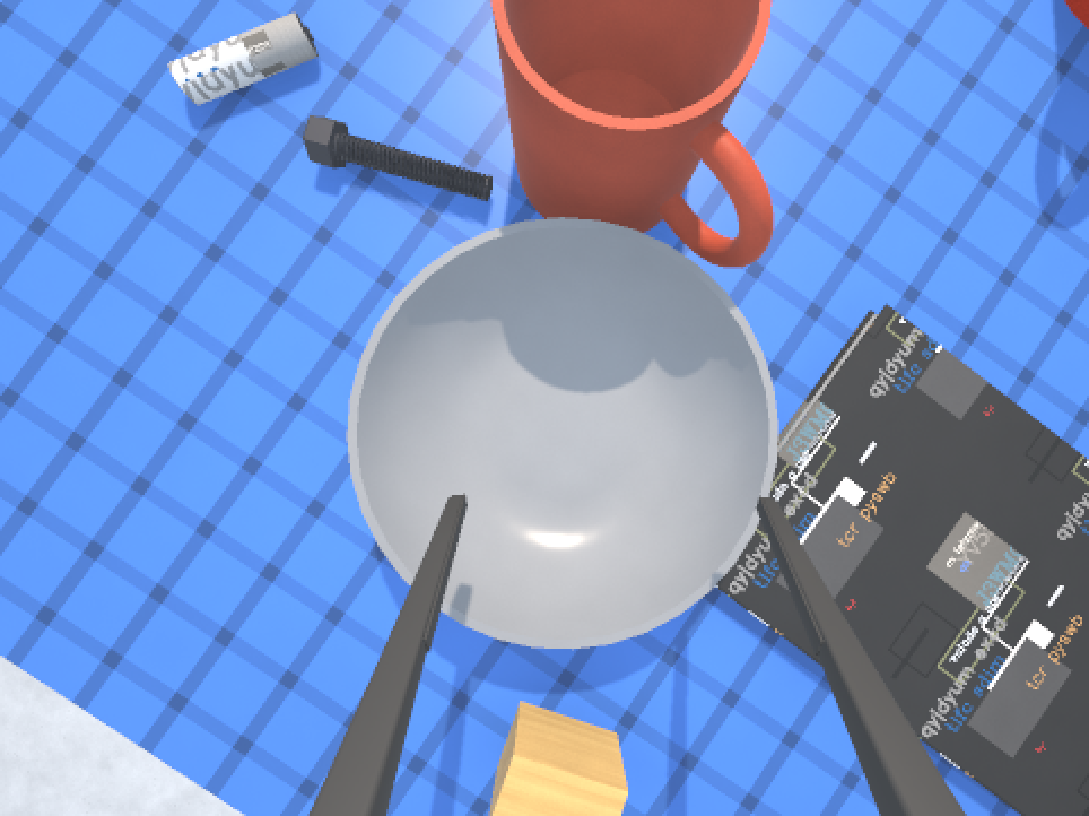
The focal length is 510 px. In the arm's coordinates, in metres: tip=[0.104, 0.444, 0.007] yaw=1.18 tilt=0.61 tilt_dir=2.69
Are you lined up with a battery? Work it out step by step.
Battery: at (245, 59)
Where the gripper would land if lowered vertically: (593, 475)
Offset right in the image: about -0.130 m
Offset up in the image: about 0.154 m
Image right, in the arm's axes = (cos(yaw), sin(yaw)) = (cos(1.18), sin(1.18)) = (0.381, 0.925)
Image up, in the arm's axes = (-sin(yaw), cos(yaw)) = (-0.925, 0.381)
Move = offset right * image right + offset up * image up = -0.130 * (0.381, 0.925) + 0.154 * (-0.925, 0.381) = (-0.192, -0.062) m
New position = tip + move = (0.104, 0.444) + (-0.192, -0.062) = (-0.088, 0.382) m
Length of the move = sqrt((-0.192)^2 + (-0.062)^2) = 0.202 m
Lined up (within 0.02 m)? 0.202 >= 0.02, so no
